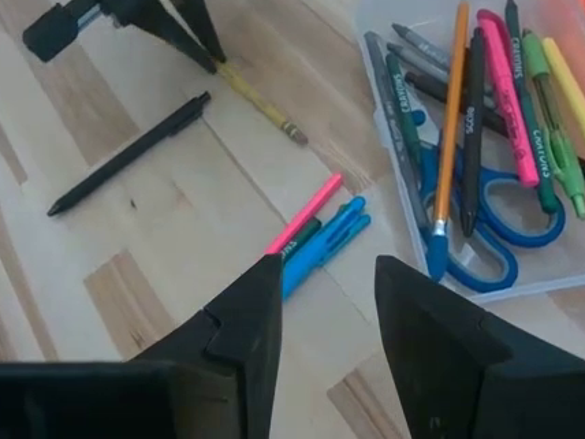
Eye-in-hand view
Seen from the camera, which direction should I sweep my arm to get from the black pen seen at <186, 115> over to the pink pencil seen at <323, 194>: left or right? right
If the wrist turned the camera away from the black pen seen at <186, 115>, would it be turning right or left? right
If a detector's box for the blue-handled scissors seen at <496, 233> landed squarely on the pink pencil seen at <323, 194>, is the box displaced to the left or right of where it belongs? left
